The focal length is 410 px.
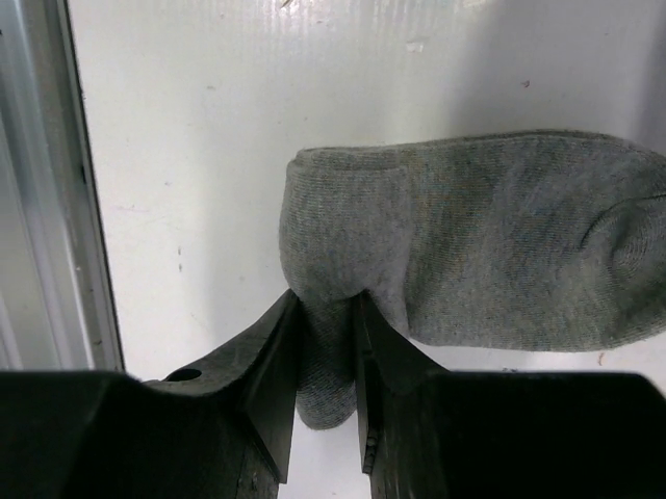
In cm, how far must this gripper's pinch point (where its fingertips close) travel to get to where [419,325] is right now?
4.0

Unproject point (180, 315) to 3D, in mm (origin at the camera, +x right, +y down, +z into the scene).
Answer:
(-73, 31, 186)

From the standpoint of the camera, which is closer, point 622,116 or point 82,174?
point 622,116

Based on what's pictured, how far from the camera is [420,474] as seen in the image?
0.041m

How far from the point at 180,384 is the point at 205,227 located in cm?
10.7

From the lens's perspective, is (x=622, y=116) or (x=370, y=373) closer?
(x=370, y=373)

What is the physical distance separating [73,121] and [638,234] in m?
0.209

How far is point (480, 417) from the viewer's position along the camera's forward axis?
3.2cm

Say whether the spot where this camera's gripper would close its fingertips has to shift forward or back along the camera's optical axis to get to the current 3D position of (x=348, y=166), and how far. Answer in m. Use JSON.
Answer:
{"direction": "back", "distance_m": 0.025}

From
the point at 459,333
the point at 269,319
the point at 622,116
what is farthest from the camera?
the point at 459,333

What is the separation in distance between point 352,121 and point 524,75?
5.8cm

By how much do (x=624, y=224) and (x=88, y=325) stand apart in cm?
23.0

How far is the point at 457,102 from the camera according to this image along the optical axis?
5.41 inches

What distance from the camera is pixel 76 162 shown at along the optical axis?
16.2cm

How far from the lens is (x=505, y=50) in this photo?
13.0 cm

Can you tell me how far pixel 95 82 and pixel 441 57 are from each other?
4.89 inches

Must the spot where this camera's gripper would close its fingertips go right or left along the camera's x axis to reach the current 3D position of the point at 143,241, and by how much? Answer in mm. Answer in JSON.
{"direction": "left", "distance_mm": 79}

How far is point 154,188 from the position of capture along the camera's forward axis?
0.163 meters

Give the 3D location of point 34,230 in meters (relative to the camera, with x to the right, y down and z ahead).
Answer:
(-0.132, -0.007, 0.175)

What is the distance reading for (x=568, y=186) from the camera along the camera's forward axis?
0.137 m

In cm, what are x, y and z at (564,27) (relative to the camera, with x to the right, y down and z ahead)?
(6.9, -6.8, 12.5)

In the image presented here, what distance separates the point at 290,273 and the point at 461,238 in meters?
0.062

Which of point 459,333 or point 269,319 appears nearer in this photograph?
point 269,319

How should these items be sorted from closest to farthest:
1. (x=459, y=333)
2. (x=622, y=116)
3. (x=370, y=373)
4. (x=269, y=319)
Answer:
(x=370, y=373) → (x=269, y=319) → (x=622, y=116) → (x=459, y=333)

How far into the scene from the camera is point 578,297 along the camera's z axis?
5.95 inches

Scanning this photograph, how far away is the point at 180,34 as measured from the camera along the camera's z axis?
0.139 meters

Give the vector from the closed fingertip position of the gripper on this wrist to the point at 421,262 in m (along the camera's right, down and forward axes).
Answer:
(0.035, -0.013, 0.002)
